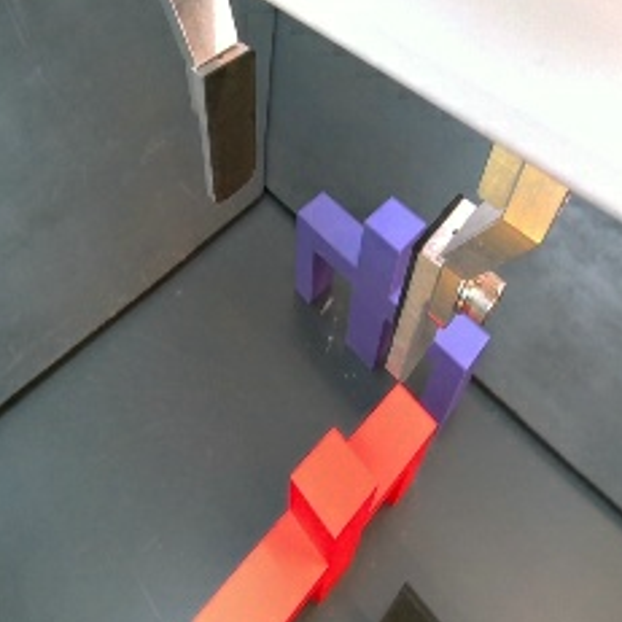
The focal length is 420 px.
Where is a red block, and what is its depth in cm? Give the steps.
Position in the image: (332, 494)
Endpoints: (301, 522), (371, 502)
Span in the image = √((371 − 301)² + (522 − 502)²) = 73 px
Real span ≈ 3.6 cm
Depth = focal length × real span / span in the image = 420 × 3.6 / 73 = 20.7 cm
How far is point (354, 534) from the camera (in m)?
0.224
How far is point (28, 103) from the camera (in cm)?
32.2
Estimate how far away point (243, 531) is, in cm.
28.8
